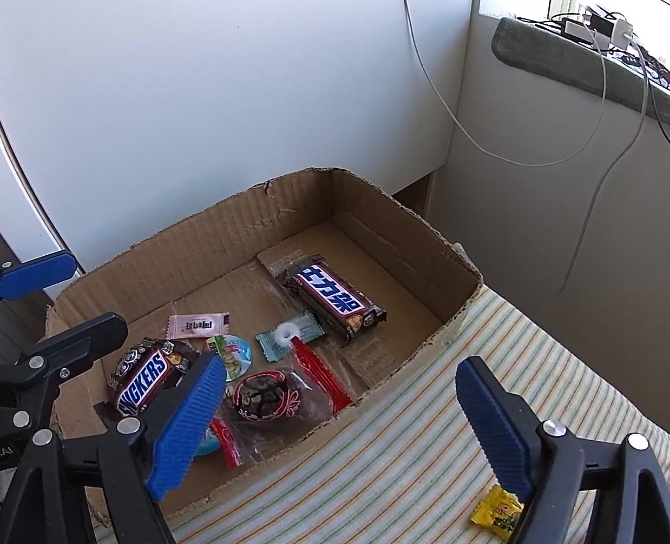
is the camera less than 9 in away from point <306, 147> No.
is the camera less than 20 in away from the pink sachet at <198, 326> Yes.
is the camera less than 8 in away from point <104, 337> Yes.
is the camera less than 4 in away from the striped cloth at <363, 496> No.
is the camera less than 9.9 in away from the yellow candy at <497, 513> Yes.
is the camera less than 7.3 in away from point <448, 18> No.
How far does the camera sit from the round dark sweet at <263, 396> in inches? 7 in.
